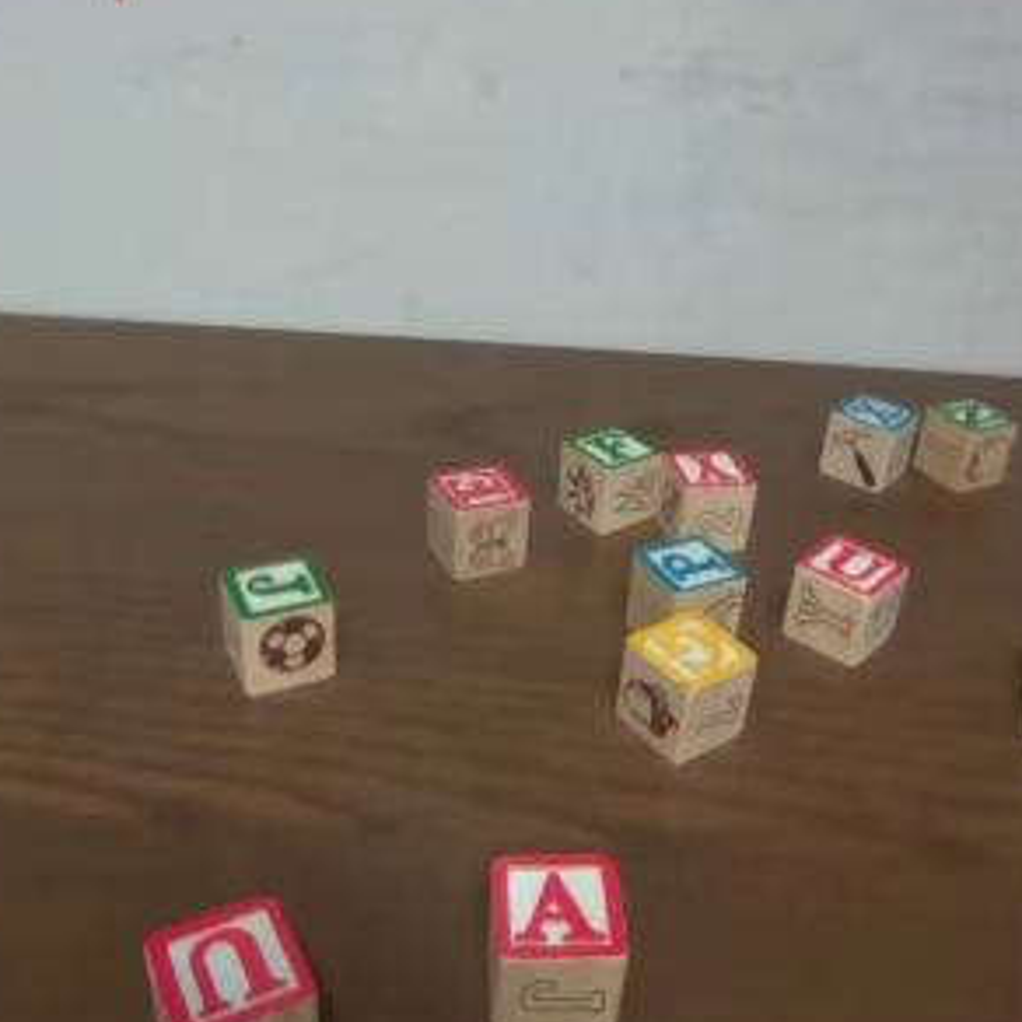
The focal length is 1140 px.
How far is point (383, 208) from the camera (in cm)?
58.7
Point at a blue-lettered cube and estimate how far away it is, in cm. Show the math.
Position in the image: (691, 579)
Edges: (632, 581), (747, 585)
Apparent size = √((747 − 632)² + (585 − 581)²) = 115 px
Real size ≈ 3.9 cm
Depth = focal length × real size / apparent size = 1140 × 3.9 / 115 = 38.7 cm
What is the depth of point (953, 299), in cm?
60.5
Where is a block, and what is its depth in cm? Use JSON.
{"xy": [232, 978], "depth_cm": 24.2}
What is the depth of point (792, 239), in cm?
59.1
